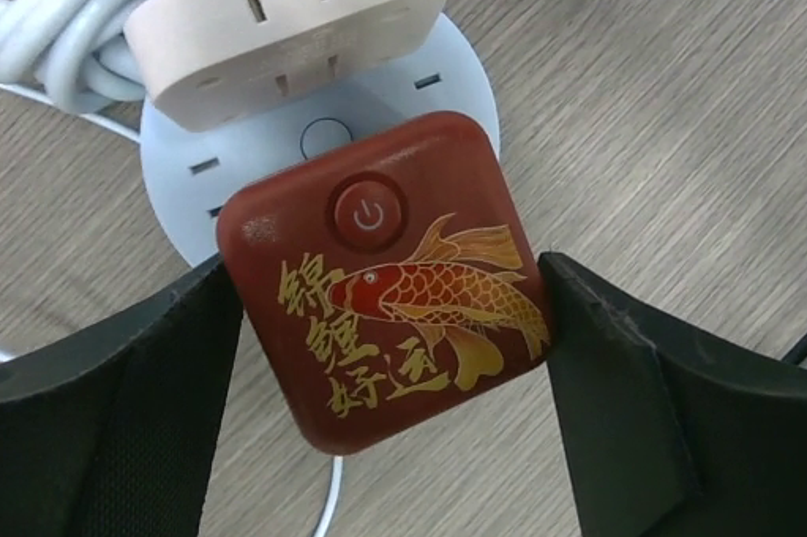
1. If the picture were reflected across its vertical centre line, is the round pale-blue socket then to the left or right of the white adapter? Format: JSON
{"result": "left"}
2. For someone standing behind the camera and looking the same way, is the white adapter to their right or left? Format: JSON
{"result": "left"}
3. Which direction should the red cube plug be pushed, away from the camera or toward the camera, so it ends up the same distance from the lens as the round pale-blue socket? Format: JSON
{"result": "away from the camera"}
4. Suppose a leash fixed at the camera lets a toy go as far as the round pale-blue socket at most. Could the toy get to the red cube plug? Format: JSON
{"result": "yes"}
